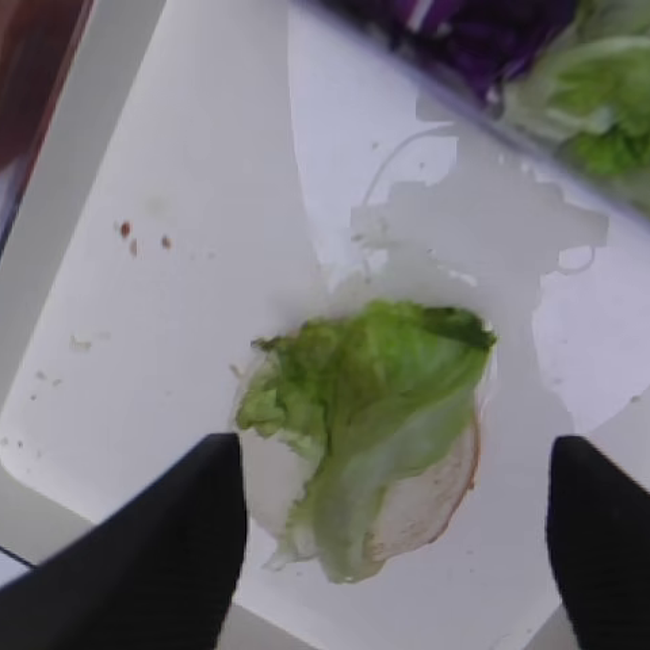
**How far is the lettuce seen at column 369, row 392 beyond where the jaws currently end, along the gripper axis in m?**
0.096 m

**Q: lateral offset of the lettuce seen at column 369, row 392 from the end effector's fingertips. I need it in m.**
left by 0.009 m

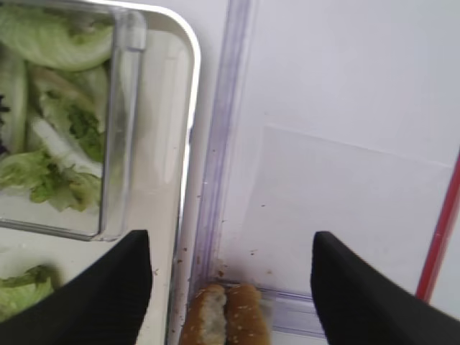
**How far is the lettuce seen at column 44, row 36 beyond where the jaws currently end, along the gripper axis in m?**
0.127 m

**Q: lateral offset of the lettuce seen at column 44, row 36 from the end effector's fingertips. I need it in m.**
left by 0.112 m

